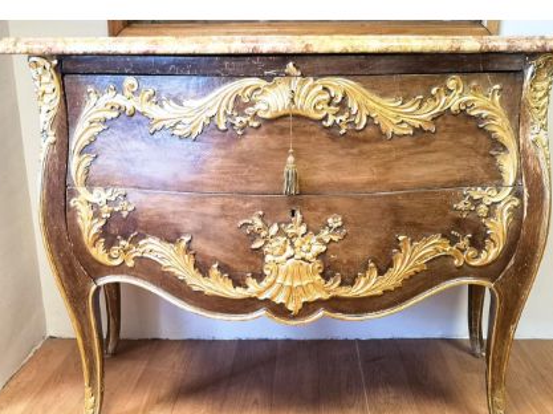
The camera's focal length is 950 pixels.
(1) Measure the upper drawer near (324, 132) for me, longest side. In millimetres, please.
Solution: Best guess, 951mm.
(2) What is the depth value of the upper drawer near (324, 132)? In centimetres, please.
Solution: 204.0cm.
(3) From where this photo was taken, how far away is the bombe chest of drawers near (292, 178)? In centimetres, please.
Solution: That's 204.2cm.
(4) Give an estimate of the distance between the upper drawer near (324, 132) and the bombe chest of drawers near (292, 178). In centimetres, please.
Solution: Just about 12.1cm.
